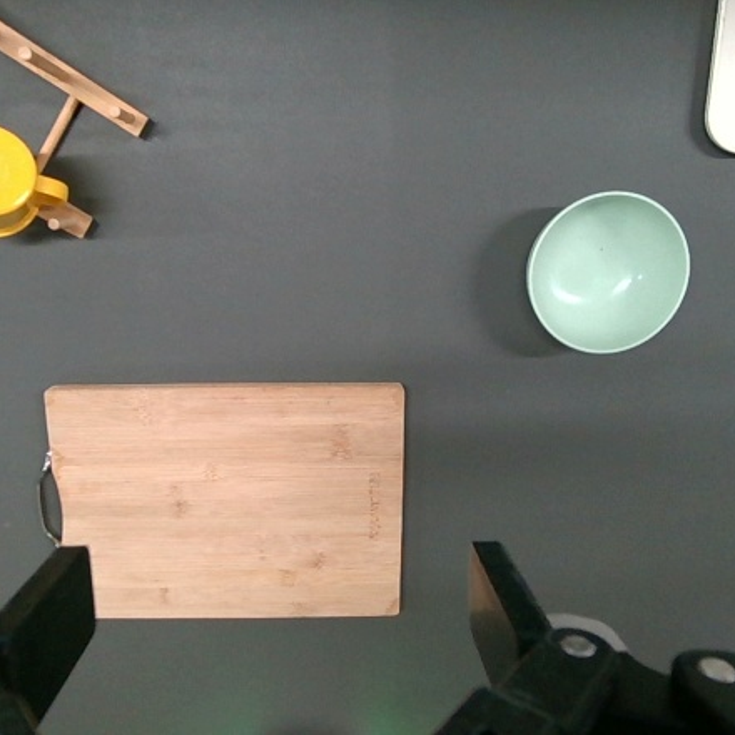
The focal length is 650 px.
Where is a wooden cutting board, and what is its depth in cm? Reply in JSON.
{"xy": [216, 500], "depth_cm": 61.6}
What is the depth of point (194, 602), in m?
0.641
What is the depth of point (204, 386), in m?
0.594
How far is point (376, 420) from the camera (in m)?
0.600
